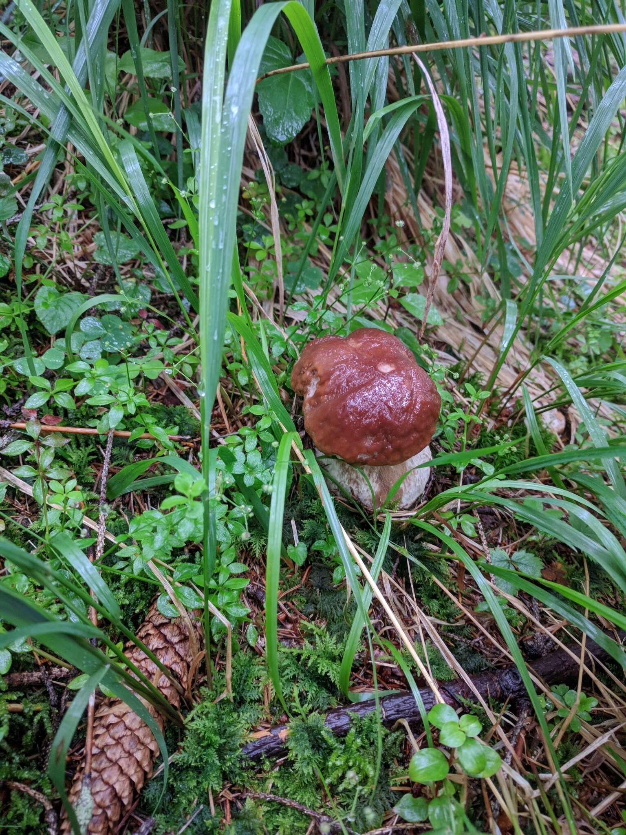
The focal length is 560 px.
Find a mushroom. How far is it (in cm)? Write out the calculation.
Pixel: (368, 412)
Edge pixels: (338, 337), (405, 508)
Size in the image = sqrt((405 - 338)^2 + (508 - 337)^2) = 184 px
Actual size ≈ 9.4 cm
Distance = focal length * actual size / size in the image = 560 * 9.4 / 184 = 28.6 cm
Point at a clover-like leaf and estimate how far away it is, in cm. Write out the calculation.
Pixel: (56, 307)
Edge pixels: (38, 318), (82, 293)
Size in the image = sqrt((82 - 38)^2 + (318 - 293)^2) = 51 px
Actual size ≈ 2.8 cm
Distance = focal length * actual size / size in the image = 560 * 2.8 / 51 = 30.7 cm
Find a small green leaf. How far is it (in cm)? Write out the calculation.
Pixel: (149, 63)
Edge pixels: (118, 62), (184, 64)
Size in the image = sqrt((184 - 118)^2 + (64 - 62)^2) = 66 px
Actual size ≈ 3.9 cm
Distance = focal length * actual size / size in the image = 560 * 3.9 / 66 = 33.1 cm
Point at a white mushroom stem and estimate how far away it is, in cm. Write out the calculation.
Pixel: (380, 480)
Edge pixels: (327, 479), (427, 481)
Size in the image = sqrt((427 - 327)^2 + (481 - 479)^2) = 100 px
Actual size ≈ 5.8 cm
Distance = focal length * actual size / size in the image = 560 * 5.8 / 100 = 32.5 cm
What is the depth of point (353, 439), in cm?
28.4
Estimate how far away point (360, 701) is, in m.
0.253
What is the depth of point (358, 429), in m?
0.283
